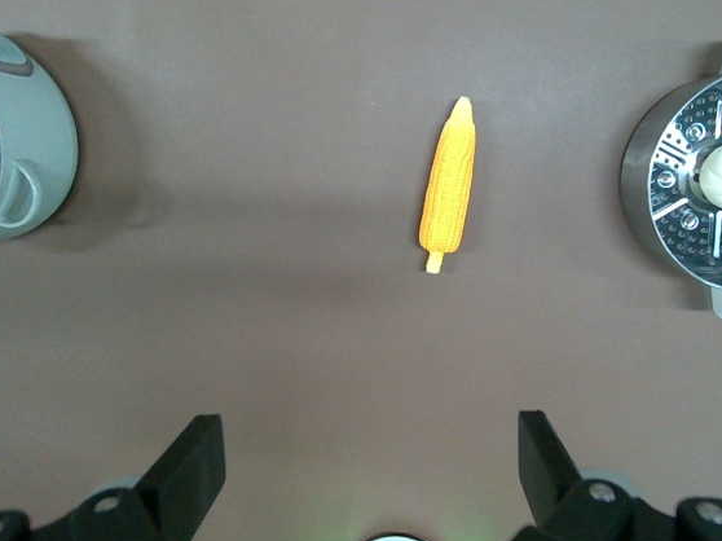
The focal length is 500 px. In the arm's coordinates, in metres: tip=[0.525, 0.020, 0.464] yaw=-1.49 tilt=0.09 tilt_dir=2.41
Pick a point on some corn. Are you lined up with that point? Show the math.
Corn: at (441, 225)
Going straight down, the gripper lands at: (418, 218)
Error right in the image: about 0.028 m
Error up in the image: about -0.002 m
Image right, in the arm's axes = (cos(yaw), sin(yaw)) = (cos(-1.49), sin(-1.49)) = (0.081, -0.997)
Image up, in the arm's axes = (-sin(yaw), cos(yaw)) = (0.997, 0.081)
Move = error right * image right + error up * image up = 0.028 * (0.081, -0.997) + (-0.002) * (0.997, 0.081) = (0.000, -0.028) m
New position = tip + move = (0.525, 0.020) + (0.000, -0.028) = (0.525, -0.008) m
Length of the move = sqrt(0.000^2 + (-0.028)^2) = 0.028 m
Lined up (within 0.02 m)? 0.028 >= 0.02, so no
